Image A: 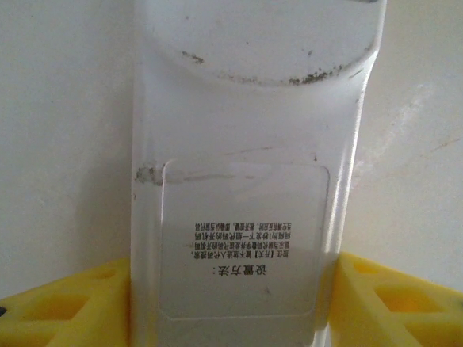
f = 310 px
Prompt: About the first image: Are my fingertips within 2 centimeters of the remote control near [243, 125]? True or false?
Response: False.

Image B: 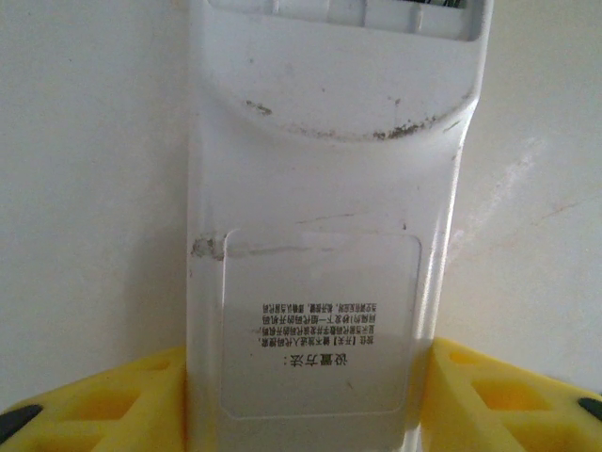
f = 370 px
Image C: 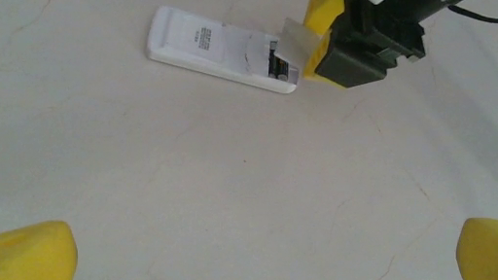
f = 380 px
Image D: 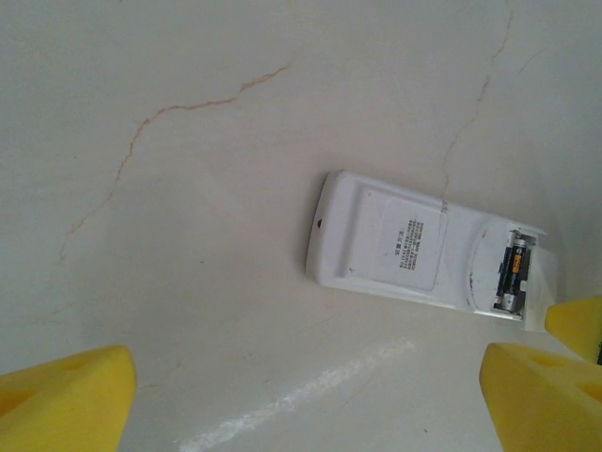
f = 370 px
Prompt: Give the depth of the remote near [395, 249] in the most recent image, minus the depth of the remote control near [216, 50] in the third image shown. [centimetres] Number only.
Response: -16.4

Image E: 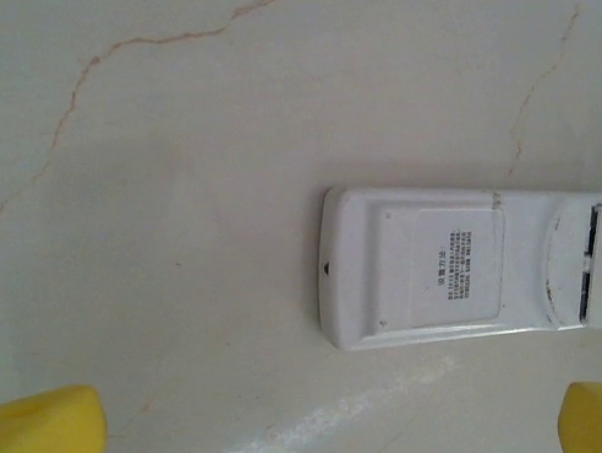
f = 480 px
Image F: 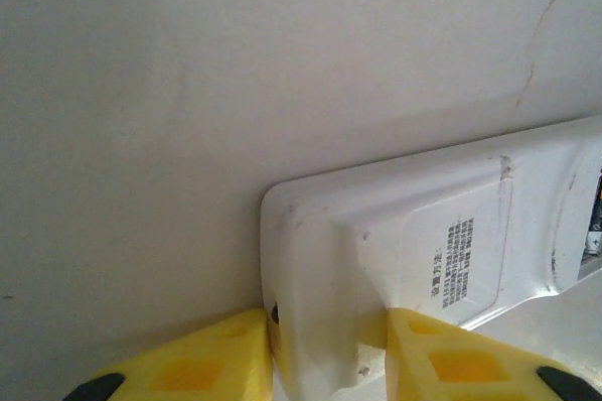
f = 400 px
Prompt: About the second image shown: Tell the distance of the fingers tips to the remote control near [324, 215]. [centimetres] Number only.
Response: 4.3

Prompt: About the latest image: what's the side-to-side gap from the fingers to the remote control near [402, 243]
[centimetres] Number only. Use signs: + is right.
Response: 1.6

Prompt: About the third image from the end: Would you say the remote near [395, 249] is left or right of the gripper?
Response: right

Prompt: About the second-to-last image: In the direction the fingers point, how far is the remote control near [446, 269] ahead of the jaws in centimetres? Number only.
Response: 7.5

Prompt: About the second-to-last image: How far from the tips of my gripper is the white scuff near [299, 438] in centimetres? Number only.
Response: 8.7

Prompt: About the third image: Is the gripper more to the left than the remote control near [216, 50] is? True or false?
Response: False.

